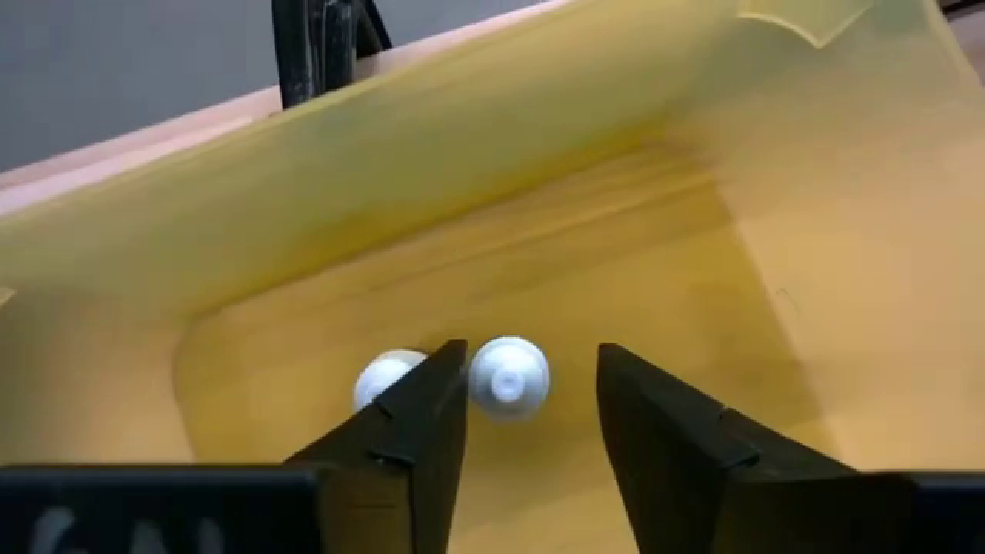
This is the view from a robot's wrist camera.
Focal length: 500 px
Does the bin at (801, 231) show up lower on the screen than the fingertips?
no

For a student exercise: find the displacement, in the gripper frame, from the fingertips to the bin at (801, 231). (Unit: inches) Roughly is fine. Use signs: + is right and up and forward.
3, 1, 2

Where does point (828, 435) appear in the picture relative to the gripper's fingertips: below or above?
below

